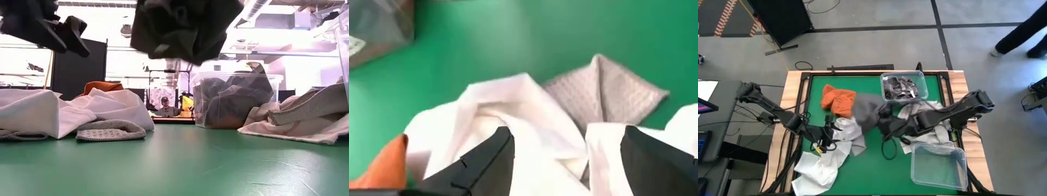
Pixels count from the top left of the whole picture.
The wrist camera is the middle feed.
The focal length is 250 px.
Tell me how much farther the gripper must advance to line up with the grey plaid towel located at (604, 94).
~5.1 in
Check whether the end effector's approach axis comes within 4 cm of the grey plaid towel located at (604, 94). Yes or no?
no
